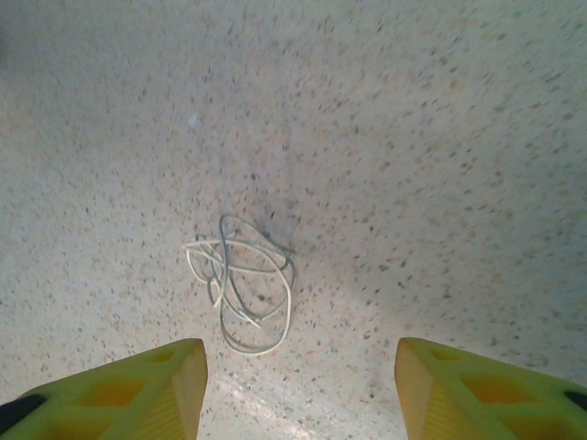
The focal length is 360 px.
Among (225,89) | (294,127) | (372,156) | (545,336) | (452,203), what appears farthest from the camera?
(225,89)

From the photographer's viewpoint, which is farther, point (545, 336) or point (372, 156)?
point (372, 156)

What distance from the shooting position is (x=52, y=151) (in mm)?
323

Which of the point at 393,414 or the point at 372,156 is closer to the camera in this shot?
the point at 393,414

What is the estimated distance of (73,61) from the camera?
339 millimetres

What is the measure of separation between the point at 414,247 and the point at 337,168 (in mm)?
61

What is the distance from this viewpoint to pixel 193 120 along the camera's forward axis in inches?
10.06

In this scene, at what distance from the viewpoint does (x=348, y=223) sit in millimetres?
192

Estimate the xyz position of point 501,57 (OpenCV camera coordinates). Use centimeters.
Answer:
(10.2, -8.2, 17.6)

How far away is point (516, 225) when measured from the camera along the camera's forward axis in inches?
6.25

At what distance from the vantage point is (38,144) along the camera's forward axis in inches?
13.20

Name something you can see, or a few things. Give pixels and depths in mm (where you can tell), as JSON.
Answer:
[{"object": "counter", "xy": [440, 137], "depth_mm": 180}, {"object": "cables", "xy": [243, 293]}]

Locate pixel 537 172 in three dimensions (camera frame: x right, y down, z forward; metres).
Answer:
(0.109, -0.023, 0.159)

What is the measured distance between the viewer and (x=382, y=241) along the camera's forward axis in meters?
0.18

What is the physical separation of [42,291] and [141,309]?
4.43 inches

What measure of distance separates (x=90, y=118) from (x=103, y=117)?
1.7cm

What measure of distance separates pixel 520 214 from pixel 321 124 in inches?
4.47

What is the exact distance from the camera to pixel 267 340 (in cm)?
19.8
